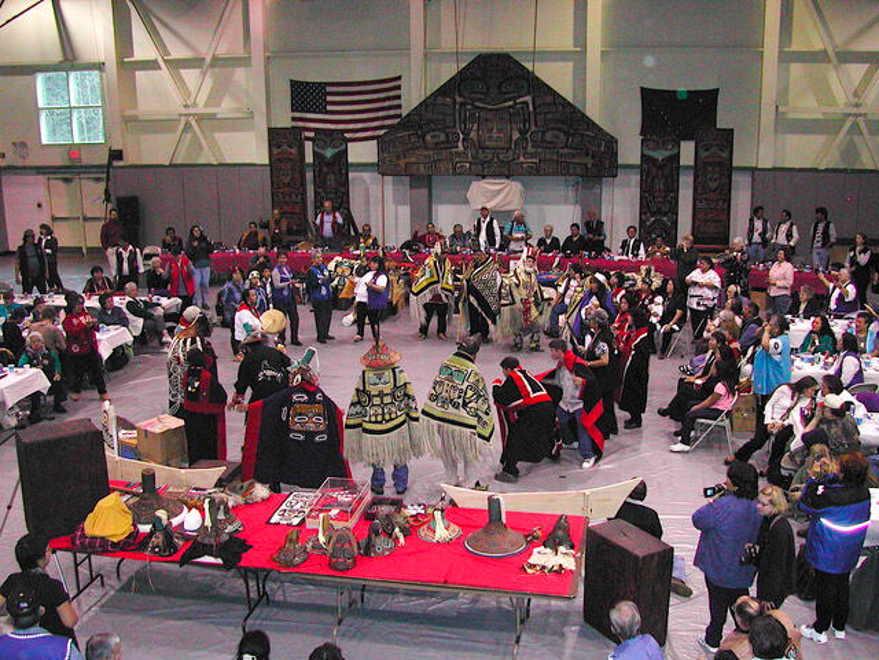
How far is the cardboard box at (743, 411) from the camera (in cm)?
821.9
